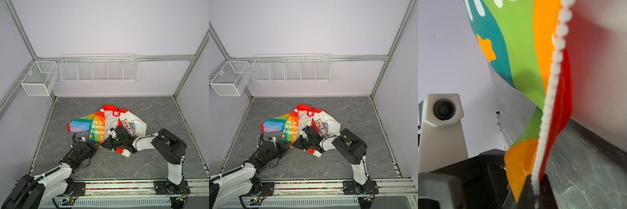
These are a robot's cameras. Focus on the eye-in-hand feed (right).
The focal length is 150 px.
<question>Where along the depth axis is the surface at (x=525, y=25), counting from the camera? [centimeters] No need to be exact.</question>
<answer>Approximately 8 cm</answer>
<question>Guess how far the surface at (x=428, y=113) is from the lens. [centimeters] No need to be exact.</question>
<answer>Approximately 16 cm</answer>
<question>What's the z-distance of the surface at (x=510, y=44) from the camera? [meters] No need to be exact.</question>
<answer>Approximately 0.10 m</answer>
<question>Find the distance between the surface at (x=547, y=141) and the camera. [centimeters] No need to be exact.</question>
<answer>Approximately 8 cm</answer>
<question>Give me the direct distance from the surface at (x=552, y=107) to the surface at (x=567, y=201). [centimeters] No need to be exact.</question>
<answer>Approximately 15 cm</answer>
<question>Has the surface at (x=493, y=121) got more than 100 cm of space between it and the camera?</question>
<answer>No</answer>
